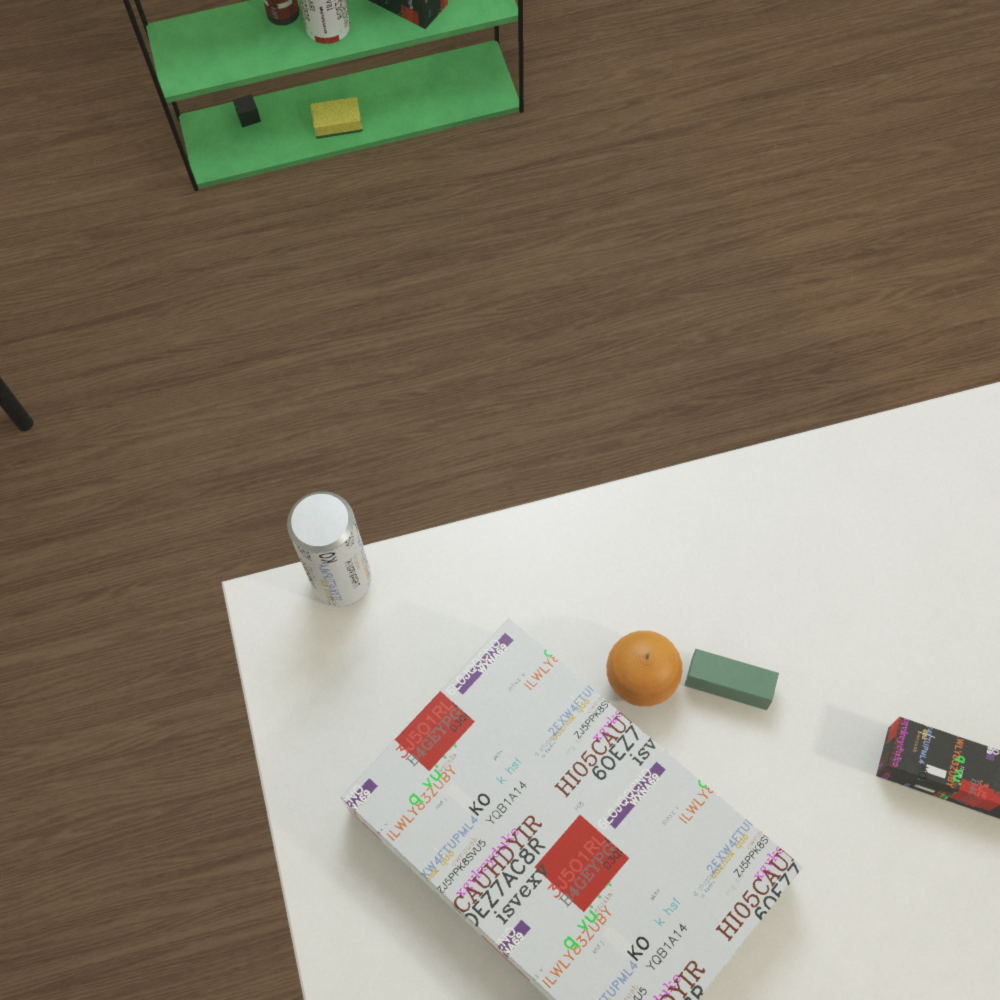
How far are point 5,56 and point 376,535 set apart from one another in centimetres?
125.4

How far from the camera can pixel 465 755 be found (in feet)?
3.436

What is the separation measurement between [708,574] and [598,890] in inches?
11.83

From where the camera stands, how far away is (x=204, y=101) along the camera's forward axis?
2491 millimetres

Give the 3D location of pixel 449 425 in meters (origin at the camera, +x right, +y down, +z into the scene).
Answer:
(-0.084, -0.124, 2.202)

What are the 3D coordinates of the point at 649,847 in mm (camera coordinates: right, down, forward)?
(115, 266, 1015)

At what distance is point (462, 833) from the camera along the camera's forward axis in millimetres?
1023

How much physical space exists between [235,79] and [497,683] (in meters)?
1.478

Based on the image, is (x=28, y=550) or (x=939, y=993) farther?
(x=28, y=550)

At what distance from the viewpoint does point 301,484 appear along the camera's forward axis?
216.4 centimetres

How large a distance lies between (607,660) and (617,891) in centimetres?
18.9

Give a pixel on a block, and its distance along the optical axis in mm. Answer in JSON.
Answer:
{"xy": [731, 679], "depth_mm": 1094}

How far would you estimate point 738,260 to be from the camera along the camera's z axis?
7.616 feet

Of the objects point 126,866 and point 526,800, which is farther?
point 126,866

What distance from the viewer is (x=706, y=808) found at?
1026 mm

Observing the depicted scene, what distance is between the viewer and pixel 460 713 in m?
1.061

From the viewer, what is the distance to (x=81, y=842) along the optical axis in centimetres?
193.7

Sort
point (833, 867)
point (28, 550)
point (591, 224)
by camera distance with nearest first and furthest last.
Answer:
point (833, 867) → point (28, 550) → point (591, 224)
